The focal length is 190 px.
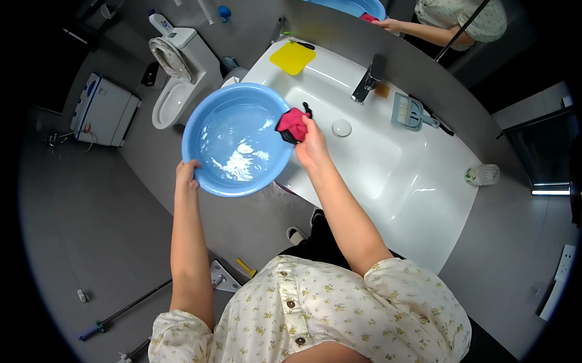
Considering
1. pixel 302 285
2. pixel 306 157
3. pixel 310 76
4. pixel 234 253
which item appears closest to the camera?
pixel 302 285

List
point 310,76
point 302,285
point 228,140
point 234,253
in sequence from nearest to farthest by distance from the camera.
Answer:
1. point 302,285
2. point 228,140
3. point 310,76
4. point 234,253

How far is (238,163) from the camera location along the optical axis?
0.522 metres

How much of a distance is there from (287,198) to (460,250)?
3.831ft

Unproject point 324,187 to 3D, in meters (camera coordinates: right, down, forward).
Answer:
(0.047, 0.009, 0.372)

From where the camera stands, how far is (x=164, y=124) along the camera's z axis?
3.540 ft

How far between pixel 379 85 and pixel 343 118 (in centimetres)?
20.0

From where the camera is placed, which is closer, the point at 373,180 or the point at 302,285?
the point at 302,285

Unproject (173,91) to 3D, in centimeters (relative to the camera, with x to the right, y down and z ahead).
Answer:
(-99.9, -72.4, 108.0)

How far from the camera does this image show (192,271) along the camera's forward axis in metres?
0.289

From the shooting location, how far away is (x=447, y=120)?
49.8 cm

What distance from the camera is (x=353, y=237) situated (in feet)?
1.085

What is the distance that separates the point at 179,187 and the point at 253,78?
1.488ft

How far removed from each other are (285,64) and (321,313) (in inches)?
27.76

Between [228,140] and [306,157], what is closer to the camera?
[306,157]

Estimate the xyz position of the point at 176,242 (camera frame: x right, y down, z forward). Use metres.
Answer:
(-0.266, 0.128, 0.320)

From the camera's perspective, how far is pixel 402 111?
0.529 m

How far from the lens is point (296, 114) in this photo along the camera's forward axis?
15.88 inches

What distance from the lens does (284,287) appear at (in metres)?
0.246

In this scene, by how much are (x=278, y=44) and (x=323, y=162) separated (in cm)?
54.0

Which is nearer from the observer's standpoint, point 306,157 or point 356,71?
point 306,157

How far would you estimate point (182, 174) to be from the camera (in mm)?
400

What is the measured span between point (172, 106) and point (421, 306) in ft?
5.380
